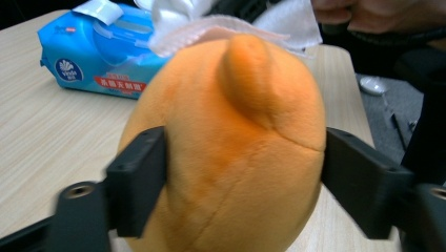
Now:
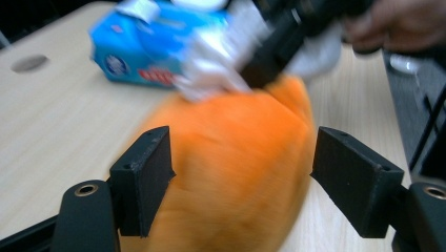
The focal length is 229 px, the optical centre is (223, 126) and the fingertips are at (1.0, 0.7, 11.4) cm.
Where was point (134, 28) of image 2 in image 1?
[90, 30]
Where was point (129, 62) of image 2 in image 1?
[84, 67]
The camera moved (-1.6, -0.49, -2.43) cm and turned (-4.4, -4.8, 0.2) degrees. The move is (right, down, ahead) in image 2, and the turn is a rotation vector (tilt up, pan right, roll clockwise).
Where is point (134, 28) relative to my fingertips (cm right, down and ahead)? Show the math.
In image 1: (90, 30)
Lens distortion: small
Corrected for the turn = (90, 30) rotated by (4.4, 4.8, -0.2) degrees = (110, 14)
Shift in x = 110 - 134 = -24 px
Pixels from centre = 110 - 223 = -113 px
Depth = (focal length * move right - pixels from centre * move ahead) / shift = (229 * (-1.6) - (-113) * (-2.43)) / (-24) = (-366.4 - 274.59) / (-24) = -640.99 / (-24) = 26.7 cm
Right of the camera = (x - centre x) * depth / focal length = (134 - 223) * 26.7 / 229 = -10.4 cm
Down from the camera = (y - centre y) * depth / focal length = (28 - 126) * 26.7 / 229 = -11.4 cm
Offset = (right, down, depth) - fingertips = (-10.4, -11.4, 26.7) - (1.0, 0.7, 11.4) = (-11.4, -12.1, 15.3) cm
Between the fingers? no
